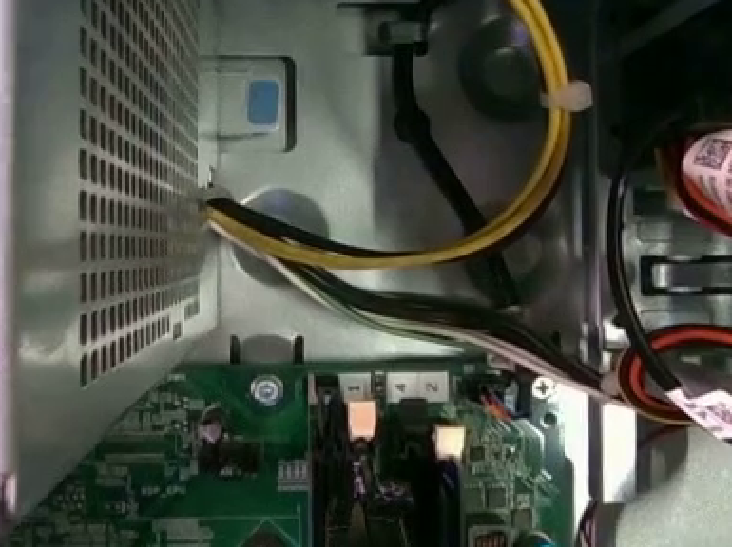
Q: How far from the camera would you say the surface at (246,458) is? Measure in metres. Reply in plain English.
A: Along the camera's viewing axis, the surface at (246,458) is 0.197 m out.
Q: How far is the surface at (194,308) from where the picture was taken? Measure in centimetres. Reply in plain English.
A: Along the camera's viewing axis, the surface at (194,308) is 15.7 cm out.
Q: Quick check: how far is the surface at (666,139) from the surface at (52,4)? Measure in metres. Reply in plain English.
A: The distance of the surface at (666,139) from the surface at (52,4) is about 0.134 m.
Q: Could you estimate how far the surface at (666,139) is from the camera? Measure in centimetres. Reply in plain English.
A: The estimated depth of the surface at (666,139) from the camera is 16.2 cm.
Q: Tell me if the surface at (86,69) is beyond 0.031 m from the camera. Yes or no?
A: yes
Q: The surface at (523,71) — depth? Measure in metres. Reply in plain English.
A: From where the picture was taken, the surface at (523,71) is about 0.212 m away.
